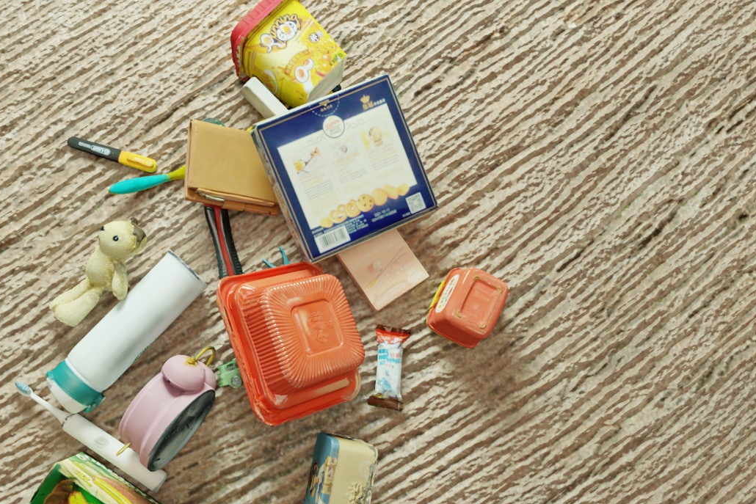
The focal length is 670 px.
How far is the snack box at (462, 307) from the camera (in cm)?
84.4
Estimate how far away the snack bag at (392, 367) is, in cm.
85.5
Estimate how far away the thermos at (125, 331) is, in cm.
82.9
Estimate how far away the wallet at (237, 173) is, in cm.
86.4
